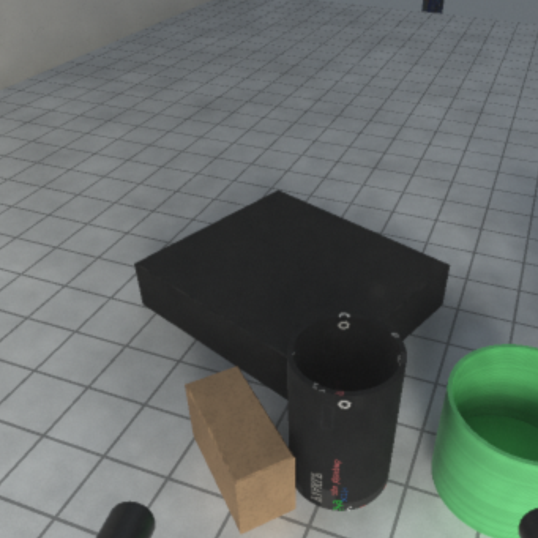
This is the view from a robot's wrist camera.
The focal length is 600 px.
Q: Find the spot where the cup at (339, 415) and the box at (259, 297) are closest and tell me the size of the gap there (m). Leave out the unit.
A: 0.006
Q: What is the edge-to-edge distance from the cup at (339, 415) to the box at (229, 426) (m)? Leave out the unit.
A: 0.005
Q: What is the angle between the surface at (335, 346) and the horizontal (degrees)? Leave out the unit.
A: 90
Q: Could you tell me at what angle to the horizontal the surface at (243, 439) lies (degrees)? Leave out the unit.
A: 0
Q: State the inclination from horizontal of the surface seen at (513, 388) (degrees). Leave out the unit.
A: 90
